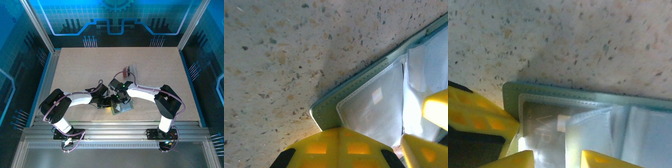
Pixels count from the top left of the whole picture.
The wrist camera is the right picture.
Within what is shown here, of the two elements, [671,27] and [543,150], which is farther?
[543,150]

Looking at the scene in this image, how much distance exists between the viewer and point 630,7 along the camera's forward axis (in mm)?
96

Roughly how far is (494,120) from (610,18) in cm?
8.1

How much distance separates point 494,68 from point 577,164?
8.0 centimetres

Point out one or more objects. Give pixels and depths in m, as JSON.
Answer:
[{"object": "holder", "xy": [511, 95], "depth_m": 0.121}, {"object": "black card", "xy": [542, 118], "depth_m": 0.118}]

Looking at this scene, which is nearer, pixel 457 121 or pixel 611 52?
pixel 457 121

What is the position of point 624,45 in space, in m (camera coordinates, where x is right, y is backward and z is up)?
(0.033, -0.101, 0.020)

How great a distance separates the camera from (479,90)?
130 mm

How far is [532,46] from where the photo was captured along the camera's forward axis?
11.3 centimetres

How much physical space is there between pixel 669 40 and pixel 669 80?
21 millimetres

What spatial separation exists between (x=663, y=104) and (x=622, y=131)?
0.026m

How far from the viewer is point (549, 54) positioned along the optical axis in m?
0.112

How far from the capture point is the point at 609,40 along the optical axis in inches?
4.03

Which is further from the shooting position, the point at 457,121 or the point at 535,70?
the point at 535,70

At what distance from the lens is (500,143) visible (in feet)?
0.282

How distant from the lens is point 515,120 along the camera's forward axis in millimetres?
123

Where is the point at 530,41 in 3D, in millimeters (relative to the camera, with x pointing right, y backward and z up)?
(-18, -112, 25)

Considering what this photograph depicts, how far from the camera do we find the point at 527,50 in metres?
0.114
